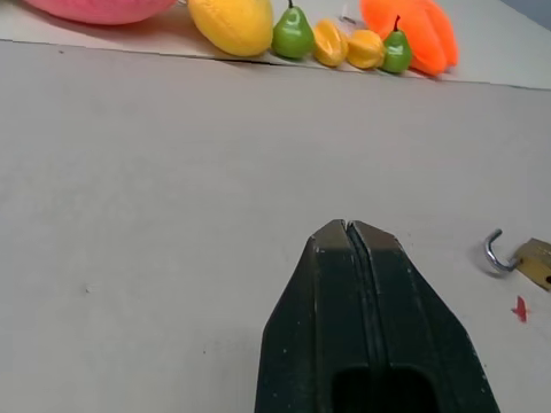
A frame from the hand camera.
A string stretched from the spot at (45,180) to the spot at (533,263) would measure 220 mm.
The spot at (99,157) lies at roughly 193 mm from the camera.
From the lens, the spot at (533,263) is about 213 mm away.
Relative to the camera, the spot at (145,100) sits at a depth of 235 mm.
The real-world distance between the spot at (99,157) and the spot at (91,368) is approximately 96 mm.
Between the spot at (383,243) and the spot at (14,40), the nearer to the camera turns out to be the spot at (383,243).
